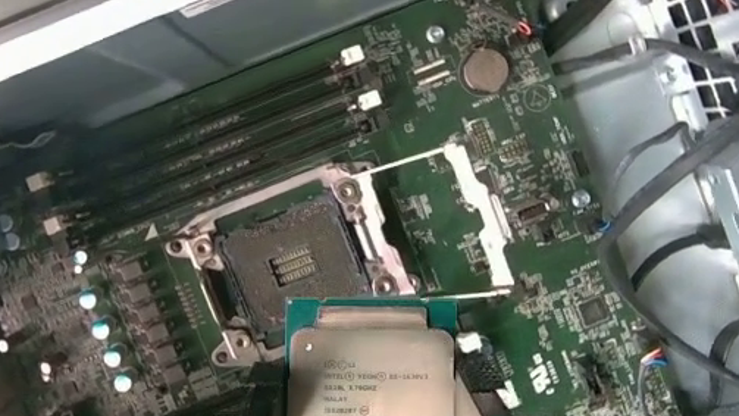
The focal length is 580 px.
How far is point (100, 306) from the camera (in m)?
0.271
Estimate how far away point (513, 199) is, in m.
0.270
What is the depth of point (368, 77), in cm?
25.0
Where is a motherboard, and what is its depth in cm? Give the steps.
Position in the image: (398, 156)
Endpoints: (23, 406), (595, 199)
Size in pixels = √((595 − 23)² + (406 − 199)²) = 608 px
Actual size ≈ 28.5 cm
Distance from the camera = focal length × actual size / size in pixels = 580 × 28.5 / 608 = 27.2 cm
